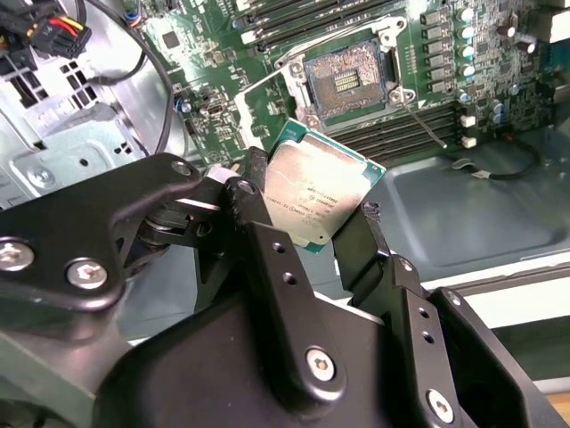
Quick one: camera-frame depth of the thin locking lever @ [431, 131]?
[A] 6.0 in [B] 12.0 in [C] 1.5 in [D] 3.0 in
B
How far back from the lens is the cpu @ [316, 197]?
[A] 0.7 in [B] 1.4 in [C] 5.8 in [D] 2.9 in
C
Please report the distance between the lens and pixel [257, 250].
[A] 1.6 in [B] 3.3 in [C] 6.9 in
B
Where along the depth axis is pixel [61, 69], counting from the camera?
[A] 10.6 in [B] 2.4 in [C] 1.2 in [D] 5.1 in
A
